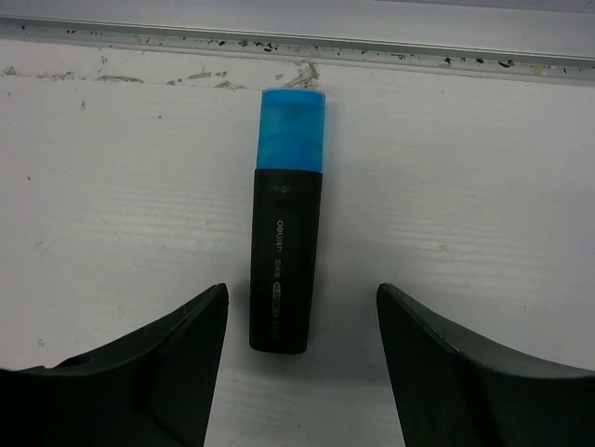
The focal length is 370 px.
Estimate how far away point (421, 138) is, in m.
0.153
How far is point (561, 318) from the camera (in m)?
0.146
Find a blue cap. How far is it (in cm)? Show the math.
Pixel: (292, 112)
Edges: (289, 169), (293, 88)
Apparent size = √((293 - 289)² + (169 - 88)²) = 81 px
Real size ≈ 3.2 cm
Depth = focal length · real size / apparent size = 370 · 3.2 / 81 = 14.6 cm
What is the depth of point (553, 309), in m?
0.147
